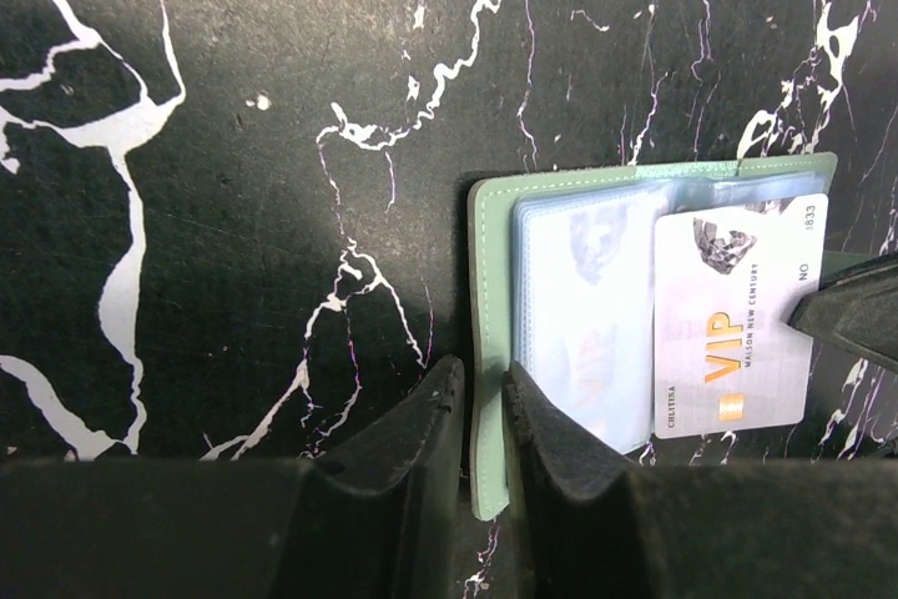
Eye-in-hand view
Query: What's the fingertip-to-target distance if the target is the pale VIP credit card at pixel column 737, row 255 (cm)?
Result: 9.4
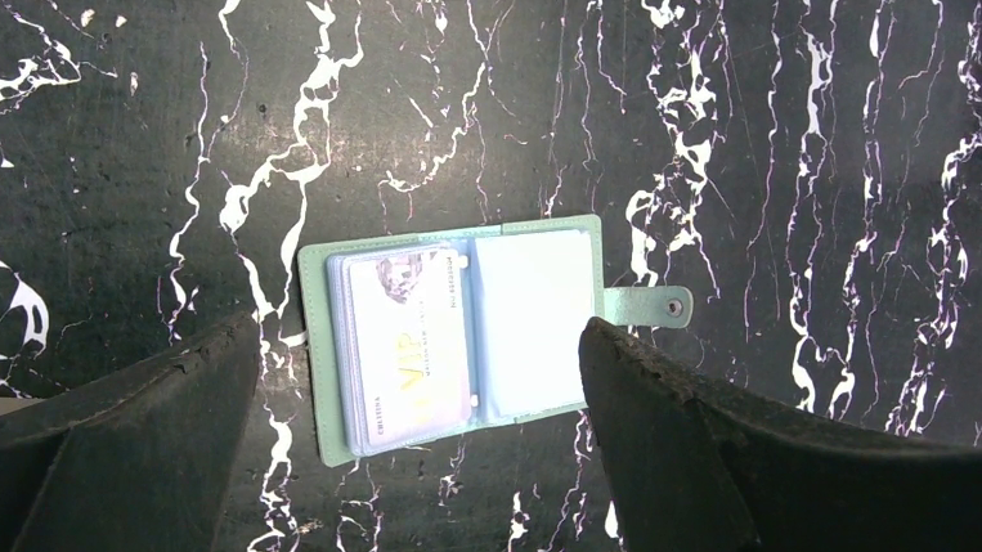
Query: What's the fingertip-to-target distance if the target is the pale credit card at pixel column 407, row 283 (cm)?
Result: 10.7
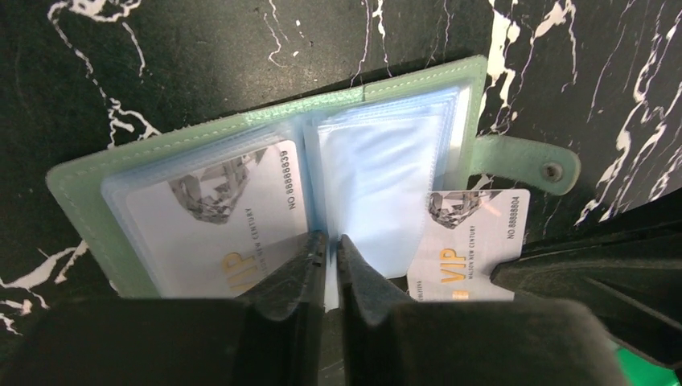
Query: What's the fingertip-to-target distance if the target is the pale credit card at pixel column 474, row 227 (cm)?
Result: 6.6
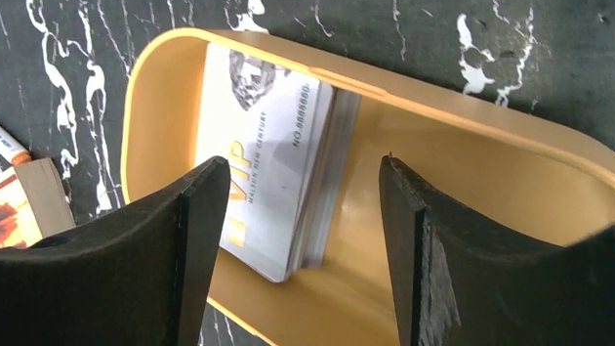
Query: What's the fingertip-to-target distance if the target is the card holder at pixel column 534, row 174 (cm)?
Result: 7.7
